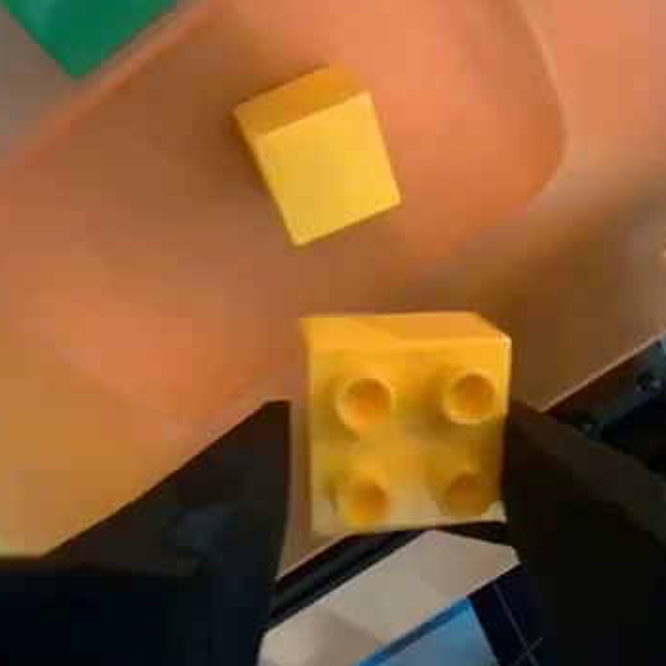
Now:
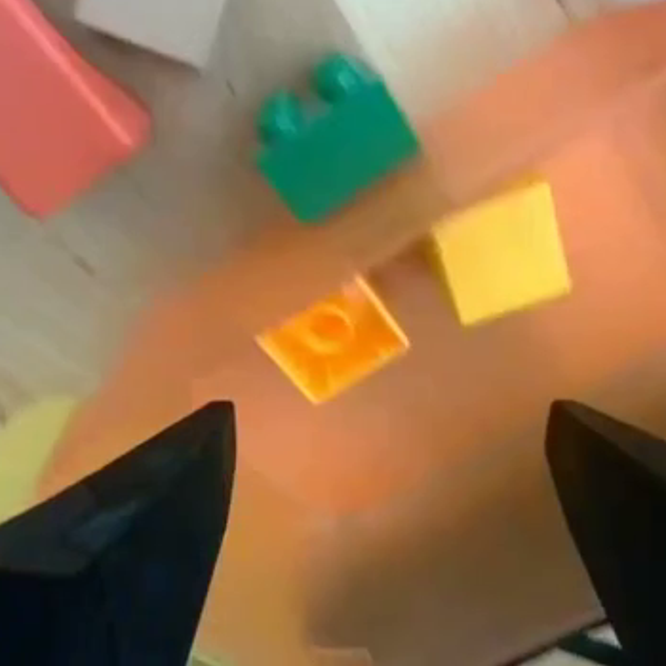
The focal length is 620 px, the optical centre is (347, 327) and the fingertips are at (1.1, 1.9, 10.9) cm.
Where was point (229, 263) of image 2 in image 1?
[15, 141]
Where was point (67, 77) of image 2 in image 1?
out of view
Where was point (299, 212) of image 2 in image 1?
[65, 64]
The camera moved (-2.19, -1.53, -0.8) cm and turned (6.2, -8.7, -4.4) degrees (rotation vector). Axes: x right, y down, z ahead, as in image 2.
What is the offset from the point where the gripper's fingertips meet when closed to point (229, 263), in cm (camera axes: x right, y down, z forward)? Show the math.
In image 1: (15, 141)
Lens distortion: small
With the camera's turn undone = (15, 141) rotated by (-6.2, 8.7, 4.4) degrees = (146, 202)
Parallax in x = 146 - 229 = -83 px
Pixels from centre = 146 - 347 = -201 px
Depth = (focal length × move right - pixels from centre × move ahead) / parallax = (620 × (-2.19) - (-201) × (-0.8)) / (-83) = (-1357.8 - 160.8) / (-83) = -1518.6 / (-83) = 18.3 cm
Right of the camera = (x - centre x) × depth / focal length = (229 - 347) × 18.3 / 620 = -3.5 cm
Down from the camera = (y - centre y) × depth / focal length = (263 - 327) × 18.3 / 620 = -1.9 cm
From the fingertips = (right, down, depth) - fingertips = (-3.5, -1.9, 18.3) - (1.1, 1.9, 10.9) = (-4.6, -3.8, 7.4) cm
Between the fingers? no
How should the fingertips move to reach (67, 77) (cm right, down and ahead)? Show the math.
In image 1: out of view, so can't triangulate
Estimated depth ≈ 12.4 cm
Right of the camera = (x - centre x) × depth / focal length = (67 - 347) × 12.4 / 620 = -5.6 cm
Down from the camera = (y - centre y) × depth / focal length = (77 - 327) × 12.4 / 620 = -5.0 cm
From the fingertips = (right, down, depth) - fingertips = (-5.6, -5.0, 12.4) - (1.1, 1.9, 10.9) = (-6.7, -6.9, 1.5) cm
Between the fingers? no
